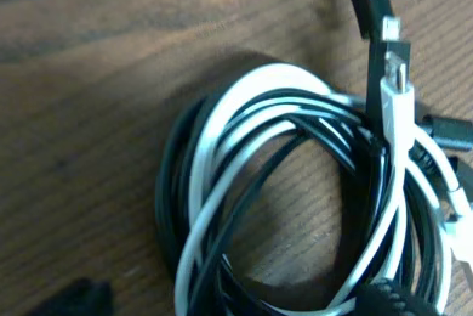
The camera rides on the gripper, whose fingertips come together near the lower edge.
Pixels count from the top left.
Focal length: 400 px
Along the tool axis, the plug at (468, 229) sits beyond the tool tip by 30 millimeters.
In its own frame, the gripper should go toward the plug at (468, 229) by 73 millimeters to the right and 0 millimeters up.
